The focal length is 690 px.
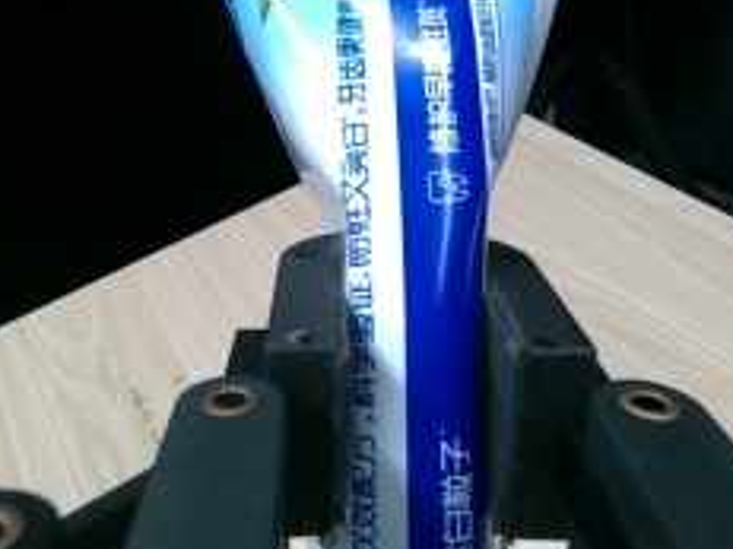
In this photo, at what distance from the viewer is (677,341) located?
34.7 cm

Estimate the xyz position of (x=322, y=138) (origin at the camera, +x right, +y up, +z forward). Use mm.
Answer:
(-6, 17, 86)

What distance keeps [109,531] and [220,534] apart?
0.019 meters

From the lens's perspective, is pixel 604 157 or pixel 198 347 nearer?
pixel 198 347

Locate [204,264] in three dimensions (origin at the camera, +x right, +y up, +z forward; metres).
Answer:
(-0.106, 0.007, 0.444)

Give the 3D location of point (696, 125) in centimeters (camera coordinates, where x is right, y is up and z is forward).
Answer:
(60.4, 27.5, 128.1)

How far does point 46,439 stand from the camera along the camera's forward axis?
1.178 ft

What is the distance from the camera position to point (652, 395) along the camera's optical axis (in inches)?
2.84

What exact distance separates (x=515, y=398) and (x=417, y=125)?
3.4 centimetres

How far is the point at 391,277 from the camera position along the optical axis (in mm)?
85

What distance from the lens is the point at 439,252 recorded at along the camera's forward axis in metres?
0.085

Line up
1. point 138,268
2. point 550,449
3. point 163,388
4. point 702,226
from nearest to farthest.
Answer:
point 550,449 < point 163,388 < point 702,226 < point 138,268

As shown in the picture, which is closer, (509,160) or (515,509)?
(515,509)

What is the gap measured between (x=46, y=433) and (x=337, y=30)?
1.129ft

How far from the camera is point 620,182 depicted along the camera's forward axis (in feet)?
1.455

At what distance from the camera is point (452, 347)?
8.5cm

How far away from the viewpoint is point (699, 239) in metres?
0.395

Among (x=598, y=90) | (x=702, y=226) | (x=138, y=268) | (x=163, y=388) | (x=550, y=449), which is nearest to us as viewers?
(x=550, y=449)

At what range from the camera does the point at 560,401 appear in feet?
0.242

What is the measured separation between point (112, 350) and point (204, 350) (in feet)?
0.192

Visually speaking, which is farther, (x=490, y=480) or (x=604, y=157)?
(x=604, y=157)

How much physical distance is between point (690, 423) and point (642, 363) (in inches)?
11.53

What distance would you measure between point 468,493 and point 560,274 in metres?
0.323
